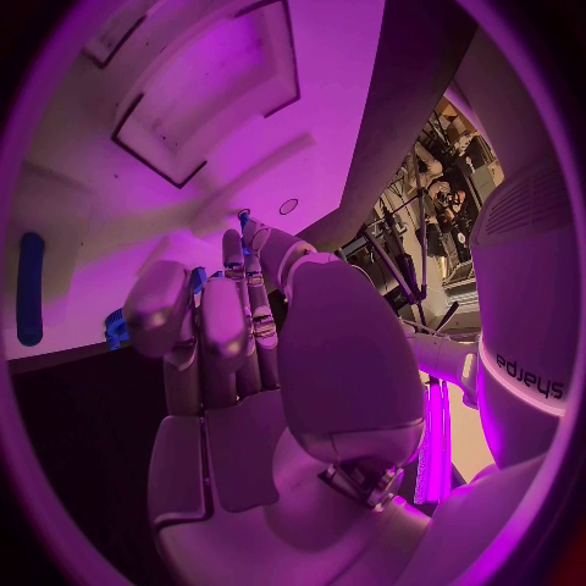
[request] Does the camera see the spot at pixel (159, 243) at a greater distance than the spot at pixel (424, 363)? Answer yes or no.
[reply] no
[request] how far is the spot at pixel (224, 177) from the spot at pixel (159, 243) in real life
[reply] 6.8 centimeters
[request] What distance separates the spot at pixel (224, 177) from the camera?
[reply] 9.5 centimeters
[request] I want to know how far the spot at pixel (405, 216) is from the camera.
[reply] 252.7 centimeters
